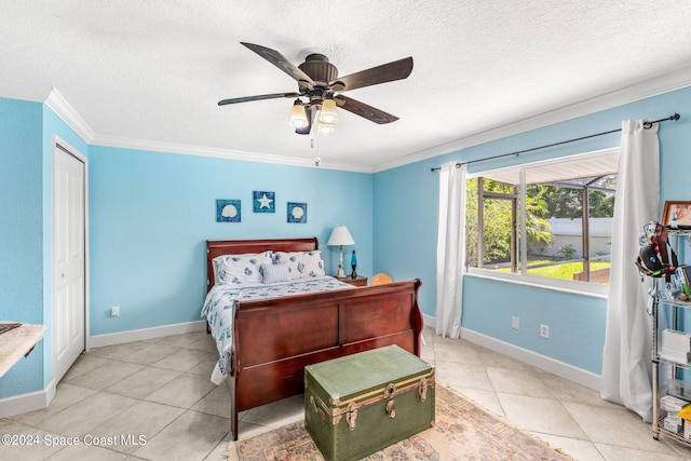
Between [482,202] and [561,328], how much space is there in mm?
1582

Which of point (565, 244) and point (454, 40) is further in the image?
point (565, 244)

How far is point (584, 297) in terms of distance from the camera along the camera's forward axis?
263cm

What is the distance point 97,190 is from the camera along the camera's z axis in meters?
3.45

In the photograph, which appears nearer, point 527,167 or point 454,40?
point 454,40

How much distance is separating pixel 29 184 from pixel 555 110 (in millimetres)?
4387

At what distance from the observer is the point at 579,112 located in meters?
2.61

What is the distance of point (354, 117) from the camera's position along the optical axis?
2863 mm

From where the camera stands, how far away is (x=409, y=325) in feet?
9.07

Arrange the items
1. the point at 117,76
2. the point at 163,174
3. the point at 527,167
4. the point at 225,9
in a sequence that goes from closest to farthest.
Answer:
the point at 225,9
the point at 117,76
the point at 527,167
the point at 163,174

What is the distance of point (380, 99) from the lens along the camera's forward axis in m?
2.49

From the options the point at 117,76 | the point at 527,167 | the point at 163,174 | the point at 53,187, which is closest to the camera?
the point at 117,76

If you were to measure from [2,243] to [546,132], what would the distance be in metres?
4.61

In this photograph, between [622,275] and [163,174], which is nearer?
[622,275]

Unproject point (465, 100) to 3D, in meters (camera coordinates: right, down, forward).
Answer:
(1.02, -1.09, 2.54)

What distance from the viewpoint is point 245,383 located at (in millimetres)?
2016

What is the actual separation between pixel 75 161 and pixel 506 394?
4568 millimetres

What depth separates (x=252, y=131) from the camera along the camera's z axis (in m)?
3.26

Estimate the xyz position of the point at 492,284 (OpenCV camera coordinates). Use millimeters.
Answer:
(1662, 609, 3391)

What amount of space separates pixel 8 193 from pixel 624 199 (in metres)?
4.64

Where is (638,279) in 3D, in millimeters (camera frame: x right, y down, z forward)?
(2168, 359, 2225)

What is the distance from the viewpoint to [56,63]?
6.38 feet

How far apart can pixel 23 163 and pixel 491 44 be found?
133 inches
